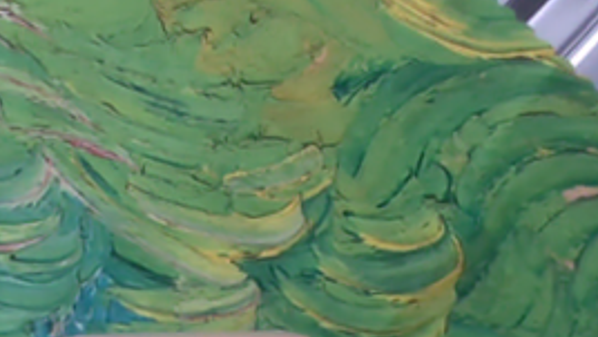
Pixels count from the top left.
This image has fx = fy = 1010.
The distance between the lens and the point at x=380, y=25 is 31.9cm.
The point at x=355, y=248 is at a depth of 30.7cm.
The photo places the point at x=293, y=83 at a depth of 31.2cm.
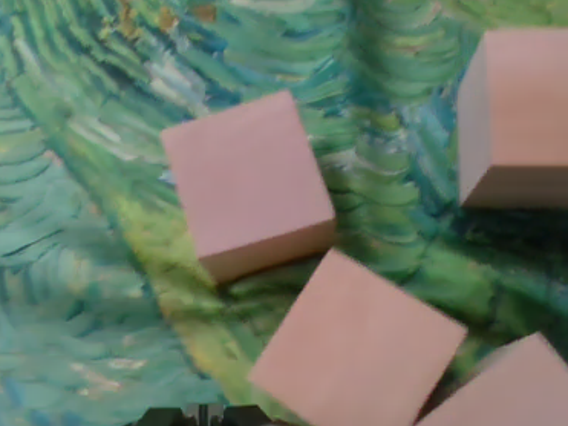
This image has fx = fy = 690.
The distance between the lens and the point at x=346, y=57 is 35.6cm.
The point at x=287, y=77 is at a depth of 35.6cm.
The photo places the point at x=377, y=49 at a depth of 35.8cm.
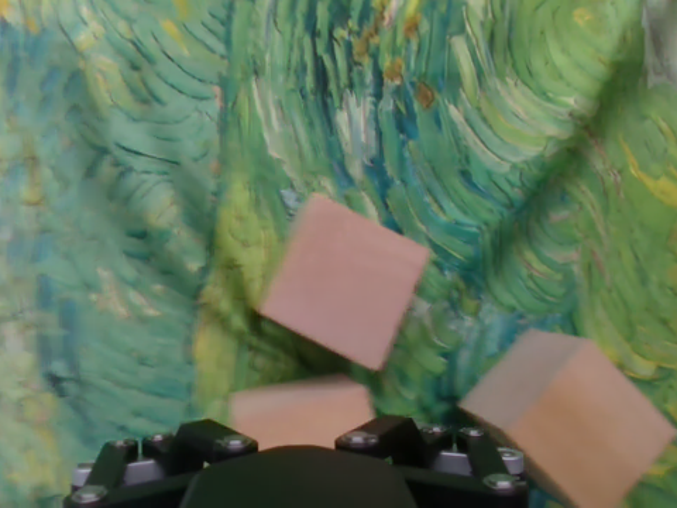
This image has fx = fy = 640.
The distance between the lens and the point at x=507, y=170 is 35.0cm.
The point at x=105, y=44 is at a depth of 31.6cm.
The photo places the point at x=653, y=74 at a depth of 37.2cm.
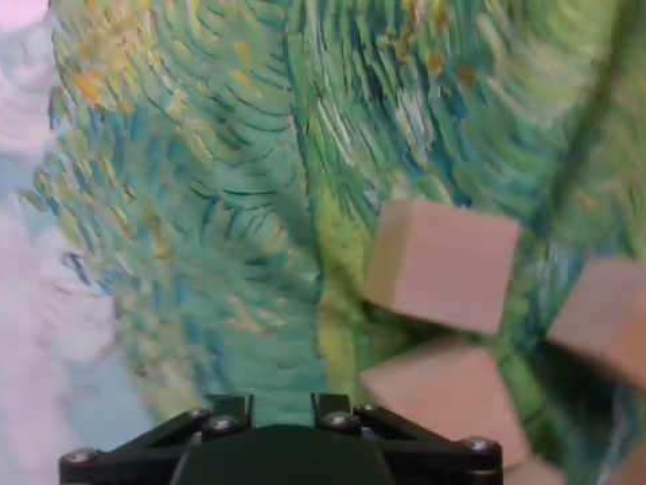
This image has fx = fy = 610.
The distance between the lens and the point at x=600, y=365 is 36.6cm.
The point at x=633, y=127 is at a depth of 40.0cm.
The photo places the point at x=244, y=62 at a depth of 34.9cm.
